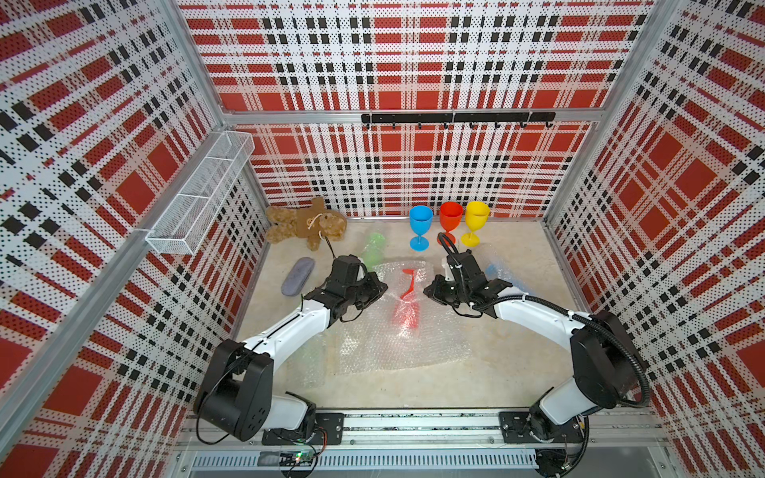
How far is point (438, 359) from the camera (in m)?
0.84
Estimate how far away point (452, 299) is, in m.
0.76
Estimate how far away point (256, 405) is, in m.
0.43
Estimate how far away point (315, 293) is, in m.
0.65
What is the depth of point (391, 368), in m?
0.83
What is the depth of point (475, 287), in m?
0.69
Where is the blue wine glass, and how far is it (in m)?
(419, 243), 1.146 m
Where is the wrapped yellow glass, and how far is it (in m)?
(475, 221), 1.053 m
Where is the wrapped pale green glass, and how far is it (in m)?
(311, 359), 0.787 m
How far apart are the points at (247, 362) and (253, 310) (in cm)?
57.7
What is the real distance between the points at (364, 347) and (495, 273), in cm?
48.5
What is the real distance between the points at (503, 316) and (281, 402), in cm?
47.2
